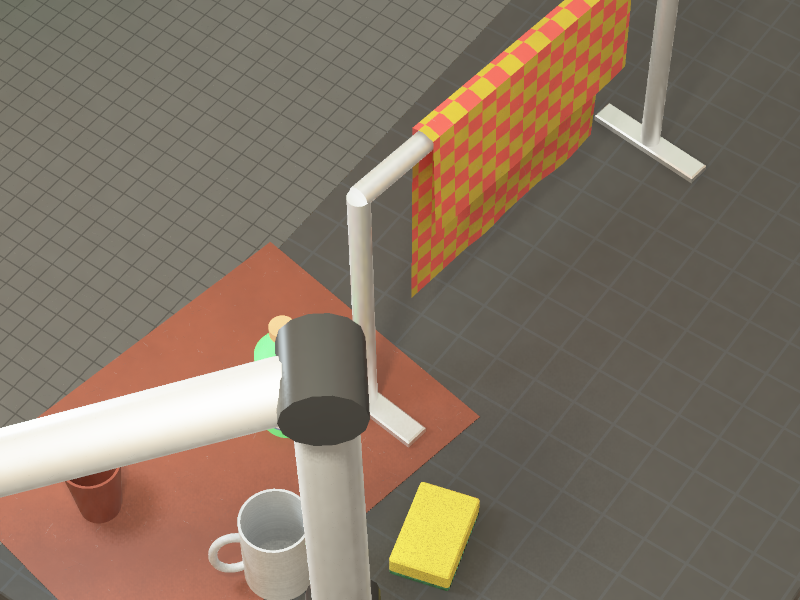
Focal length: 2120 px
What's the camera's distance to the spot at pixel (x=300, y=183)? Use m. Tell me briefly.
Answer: 3.83 metres, roughly.
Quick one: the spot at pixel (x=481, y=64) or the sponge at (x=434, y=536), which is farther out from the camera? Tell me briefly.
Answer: The spot at pixel (x=481, y=64), it's more distant.
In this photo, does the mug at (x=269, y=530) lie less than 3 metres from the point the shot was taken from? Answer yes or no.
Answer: yes
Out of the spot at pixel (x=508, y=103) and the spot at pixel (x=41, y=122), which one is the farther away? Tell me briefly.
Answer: Looks like the spot at pixel (x=41, y=122).
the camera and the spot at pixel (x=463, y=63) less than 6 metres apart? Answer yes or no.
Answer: yes
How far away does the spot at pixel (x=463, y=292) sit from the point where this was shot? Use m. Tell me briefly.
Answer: It's about 2.62 metres away.
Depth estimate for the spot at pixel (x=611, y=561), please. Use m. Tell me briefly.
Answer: Its depth is about 2.39 metres.
